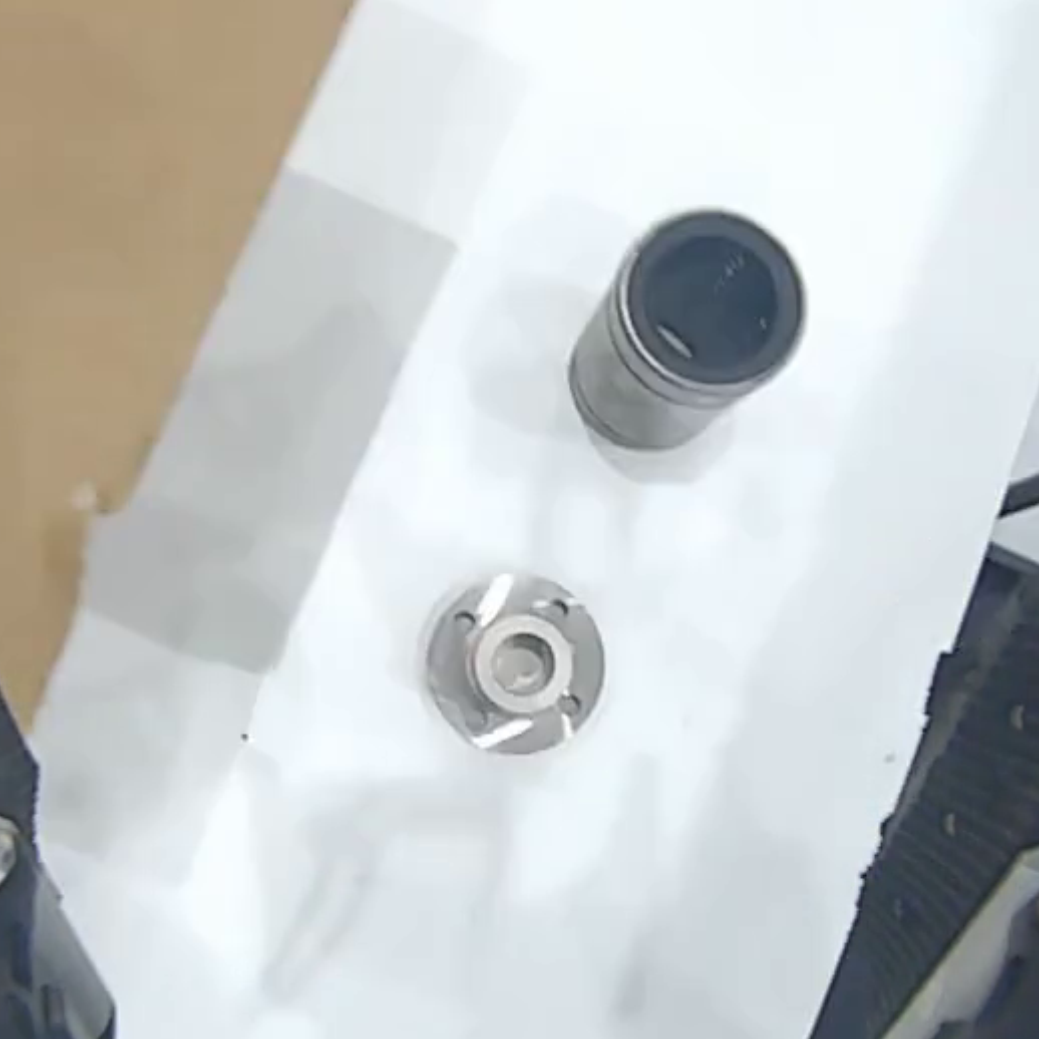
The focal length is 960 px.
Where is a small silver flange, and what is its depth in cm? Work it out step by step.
Location: (518, 646)
Edge pixels: (514, 572), (514, 753)
Span in pixels = 753 - 572 = 181 px
Actual span ≈ 5.7 cm
Distance = focal length × actual span / span in pixels = 960 × 5.7 / 181 = 30.2 cm
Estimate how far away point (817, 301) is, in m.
0.325
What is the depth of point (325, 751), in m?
0.299
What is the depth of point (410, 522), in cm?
30.8
